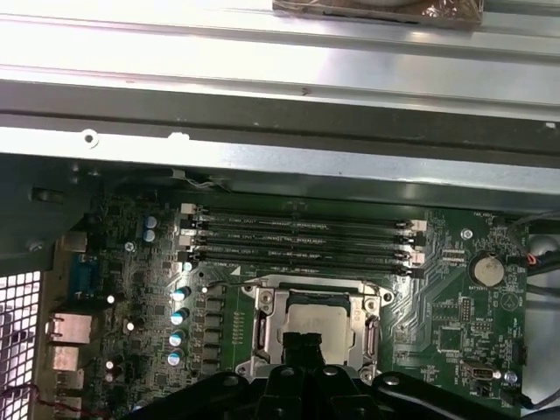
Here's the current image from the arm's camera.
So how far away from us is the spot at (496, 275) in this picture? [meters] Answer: ~0.230 metres
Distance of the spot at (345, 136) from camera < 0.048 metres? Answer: no
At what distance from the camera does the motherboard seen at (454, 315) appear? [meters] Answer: ~0.235 metres
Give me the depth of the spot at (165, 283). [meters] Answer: ~0.234 metres
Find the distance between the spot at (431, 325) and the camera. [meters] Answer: ~0.234 metres
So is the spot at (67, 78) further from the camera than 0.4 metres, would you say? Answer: no
